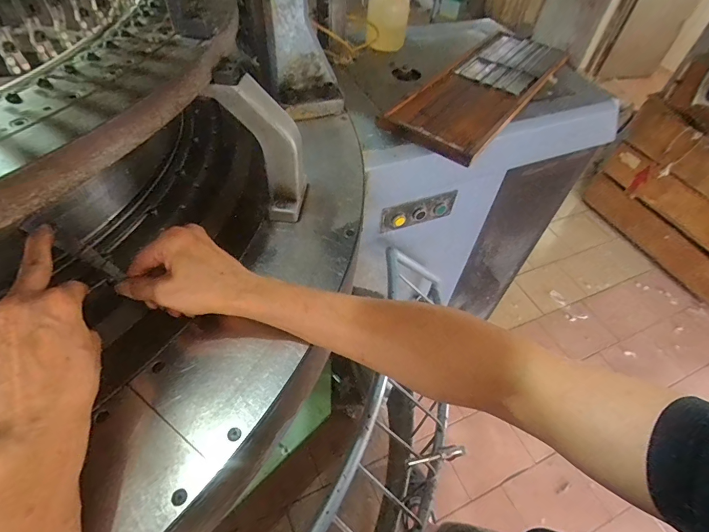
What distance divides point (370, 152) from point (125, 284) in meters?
0.382

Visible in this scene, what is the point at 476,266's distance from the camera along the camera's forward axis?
3.507 feet

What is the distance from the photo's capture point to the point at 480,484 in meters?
1.374

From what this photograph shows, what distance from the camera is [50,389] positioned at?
26.5 centimetres

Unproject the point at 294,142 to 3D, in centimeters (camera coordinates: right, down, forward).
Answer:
(-6.7, -13.8, 43.0)

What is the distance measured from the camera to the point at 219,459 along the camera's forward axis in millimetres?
311

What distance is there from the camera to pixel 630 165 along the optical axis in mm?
2129

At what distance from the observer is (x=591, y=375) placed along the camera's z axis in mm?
297

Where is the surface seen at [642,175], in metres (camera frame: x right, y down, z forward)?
(1.532, -0.481, 2.051)

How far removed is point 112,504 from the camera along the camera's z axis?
29.0cm

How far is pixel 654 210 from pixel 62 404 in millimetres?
2575

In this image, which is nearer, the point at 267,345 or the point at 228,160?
the point at 267,345

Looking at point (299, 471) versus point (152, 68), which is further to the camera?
point (299, 471)

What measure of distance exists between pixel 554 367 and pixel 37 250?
1.428ft

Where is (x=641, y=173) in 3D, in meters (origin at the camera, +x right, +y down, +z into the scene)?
(1.530, -0.494, 2.059)

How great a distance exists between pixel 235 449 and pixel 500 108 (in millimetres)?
657

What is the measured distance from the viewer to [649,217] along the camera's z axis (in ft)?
6.878

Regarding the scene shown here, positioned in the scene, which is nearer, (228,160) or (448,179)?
(228,160)

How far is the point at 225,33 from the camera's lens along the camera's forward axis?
395 millimetres

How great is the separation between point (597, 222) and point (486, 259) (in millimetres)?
1742

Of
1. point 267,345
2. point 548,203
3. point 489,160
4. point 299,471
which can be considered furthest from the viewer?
point 299,471

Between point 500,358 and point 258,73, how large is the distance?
635mm

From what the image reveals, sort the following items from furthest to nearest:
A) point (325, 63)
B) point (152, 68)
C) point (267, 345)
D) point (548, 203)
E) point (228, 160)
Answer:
point (548, 203), point (325, 63), point (228, 160), point (267, 345), point (152, 68)
